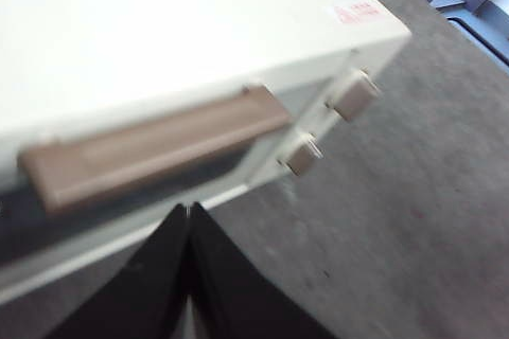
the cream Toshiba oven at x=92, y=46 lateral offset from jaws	left by 4.4 centimeters
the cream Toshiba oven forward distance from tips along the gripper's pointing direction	10.6 centimeters
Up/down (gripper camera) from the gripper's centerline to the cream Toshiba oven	up
